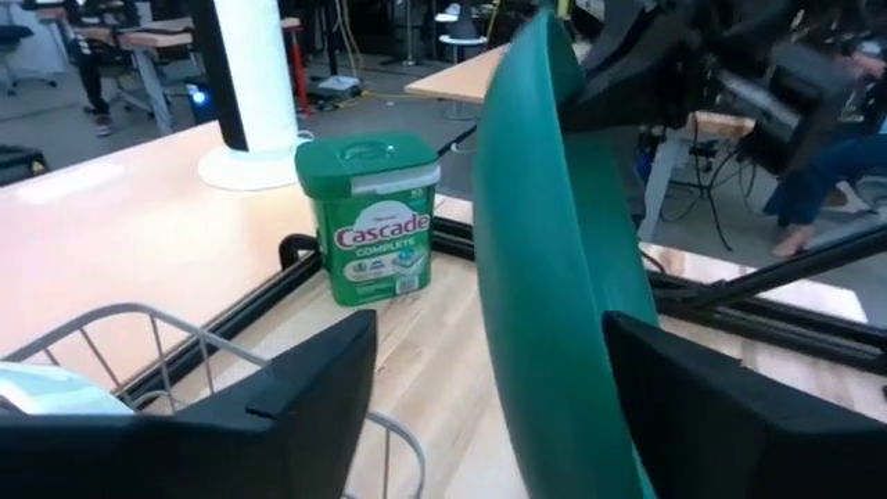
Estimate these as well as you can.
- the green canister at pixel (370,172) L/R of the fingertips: left
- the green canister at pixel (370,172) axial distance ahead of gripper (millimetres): 409
